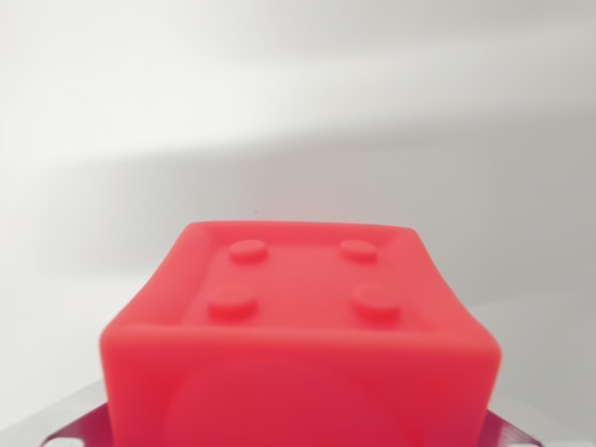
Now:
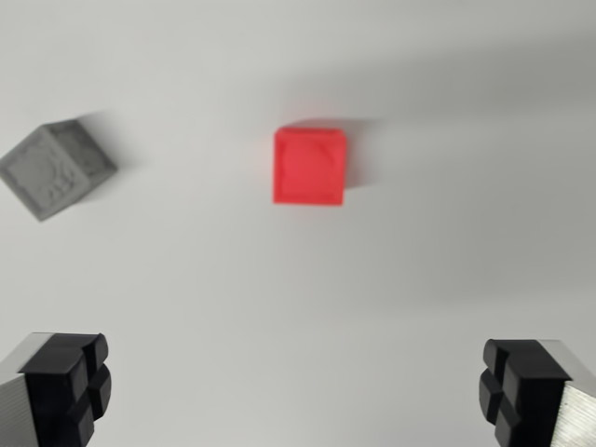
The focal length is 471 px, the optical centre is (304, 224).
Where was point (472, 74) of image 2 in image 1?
out of view
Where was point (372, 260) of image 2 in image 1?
out of view
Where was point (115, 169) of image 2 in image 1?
out of view
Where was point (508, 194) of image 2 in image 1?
out of view
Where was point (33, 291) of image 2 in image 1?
out of view
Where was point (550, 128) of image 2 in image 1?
out of view
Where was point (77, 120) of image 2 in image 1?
out of view
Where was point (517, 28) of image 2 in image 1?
out of view
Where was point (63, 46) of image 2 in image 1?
out of view
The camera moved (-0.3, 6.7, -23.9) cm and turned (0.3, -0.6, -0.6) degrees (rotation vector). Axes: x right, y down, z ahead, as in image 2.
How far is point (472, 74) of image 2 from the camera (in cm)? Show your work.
Same point in image 1: out of view, so can't triangulate
Estimated depth ≈ 38.2 cm
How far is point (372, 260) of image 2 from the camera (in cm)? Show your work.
Same point in image 1: out of view, so can't triangulate
Estimated depth ≈ 42.9 cm
